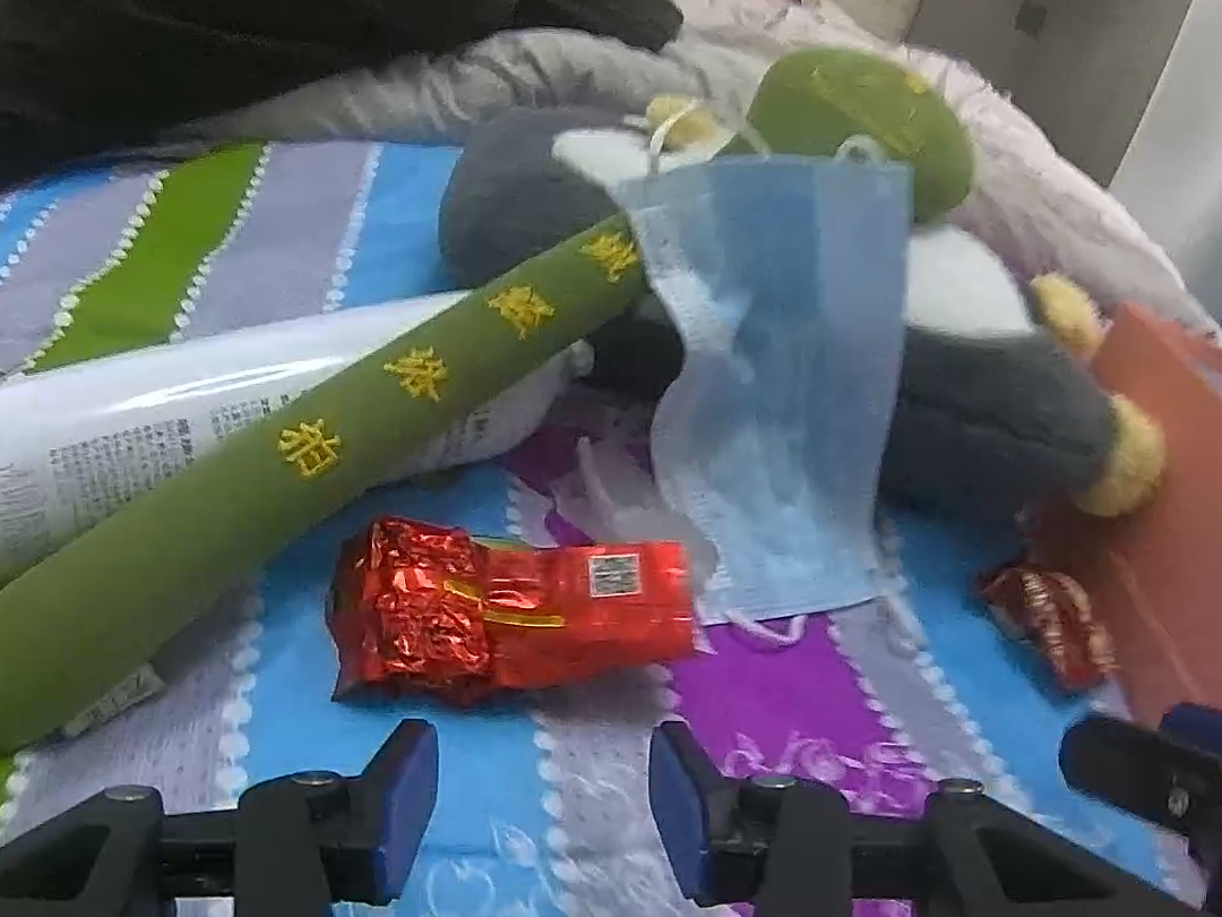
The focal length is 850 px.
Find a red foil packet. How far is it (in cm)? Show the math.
Pixel: (436, 611)
Edges: (329, 604), (694, 625)
Apparent size = sqrt((694 - 329)^2 + (625 - 604)^2) = 366 px
True size ≈ 10.3 cm
Distance from the camera = focal length * true size / apparent size = 850 * 10.3 / 366 = 23.9 cm
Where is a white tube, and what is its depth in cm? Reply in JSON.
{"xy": [22, 463], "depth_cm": 19.1}
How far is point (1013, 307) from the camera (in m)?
0.303
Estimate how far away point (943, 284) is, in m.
0.295
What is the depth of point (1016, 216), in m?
0.561
